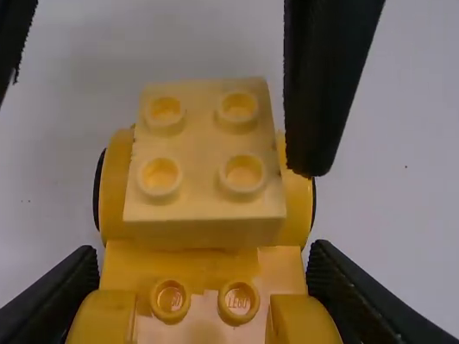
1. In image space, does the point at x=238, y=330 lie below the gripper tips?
yes
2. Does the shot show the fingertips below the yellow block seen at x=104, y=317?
no
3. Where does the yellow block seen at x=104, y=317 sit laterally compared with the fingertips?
left 0.8in
